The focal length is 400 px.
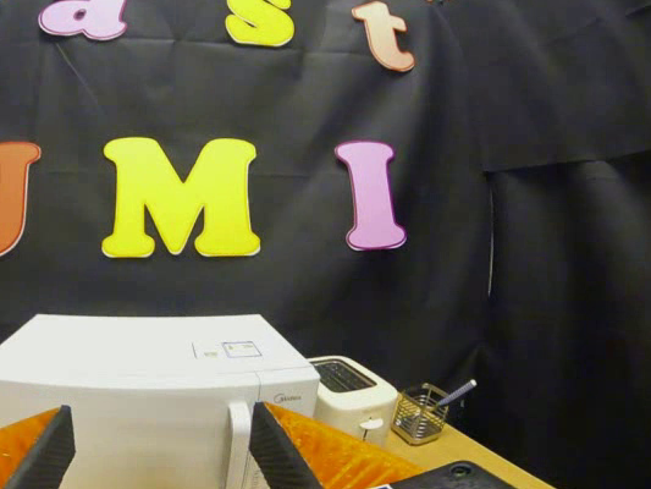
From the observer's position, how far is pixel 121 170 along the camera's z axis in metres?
0.732

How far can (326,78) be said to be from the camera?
3.108 feet

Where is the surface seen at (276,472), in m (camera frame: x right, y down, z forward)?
(-0.009, 0.092, 0.119)

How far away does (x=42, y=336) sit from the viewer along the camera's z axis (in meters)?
0.418

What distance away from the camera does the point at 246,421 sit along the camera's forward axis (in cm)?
37.9

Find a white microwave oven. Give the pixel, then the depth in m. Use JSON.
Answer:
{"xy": [145, 397], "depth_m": 0.341}

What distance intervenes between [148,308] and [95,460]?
47.8cm

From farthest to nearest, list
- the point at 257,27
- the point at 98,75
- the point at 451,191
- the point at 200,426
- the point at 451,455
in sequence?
the point at 451,191 > the point at 257,27 > the point at 98,75 > the point at 451,455 > the point at 200,426

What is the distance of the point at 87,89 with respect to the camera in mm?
695

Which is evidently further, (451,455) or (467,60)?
(467,60)

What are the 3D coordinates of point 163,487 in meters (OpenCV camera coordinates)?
(-0.160, 0.340, 0.362)

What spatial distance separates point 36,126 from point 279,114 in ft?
1.881

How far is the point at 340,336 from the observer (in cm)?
93.3

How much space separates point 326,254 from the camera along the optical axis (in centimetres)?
91.0

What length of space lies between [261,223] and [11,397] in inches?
26.29

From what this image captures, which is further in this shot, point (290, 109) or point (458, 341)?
point (458, 341)

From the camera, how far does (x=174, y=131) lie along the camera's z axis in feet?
2.585

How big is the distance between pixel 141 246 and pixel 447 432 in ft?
2.548
